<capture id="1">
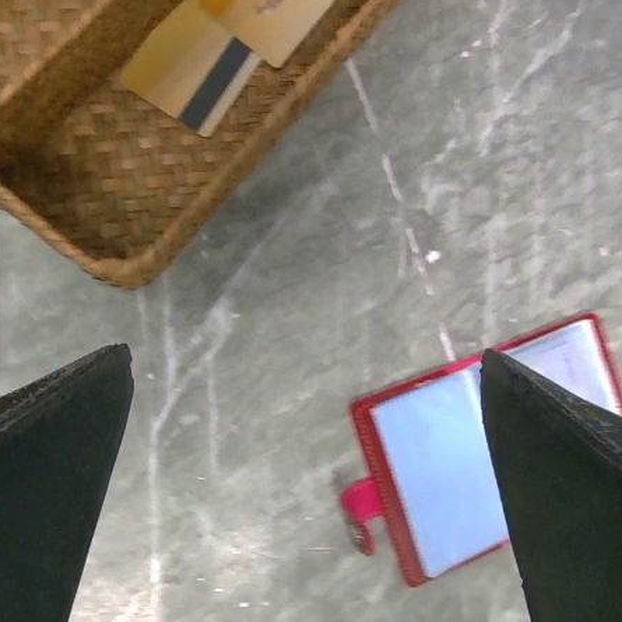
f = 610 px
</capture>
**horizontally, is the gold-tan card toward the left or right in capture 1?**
left

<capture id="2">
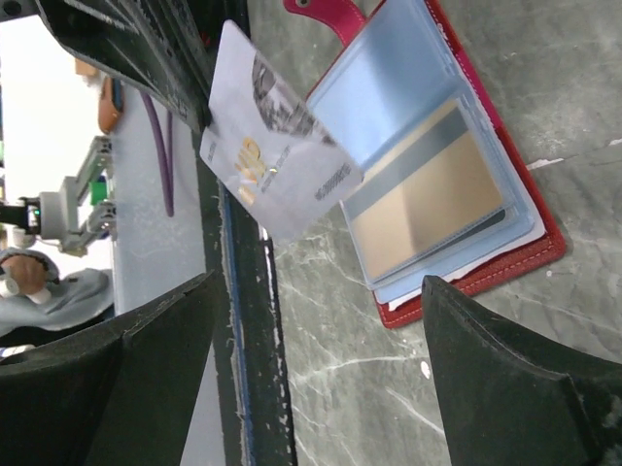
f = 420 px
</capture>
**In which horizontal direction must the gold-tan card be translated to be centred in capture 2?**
left

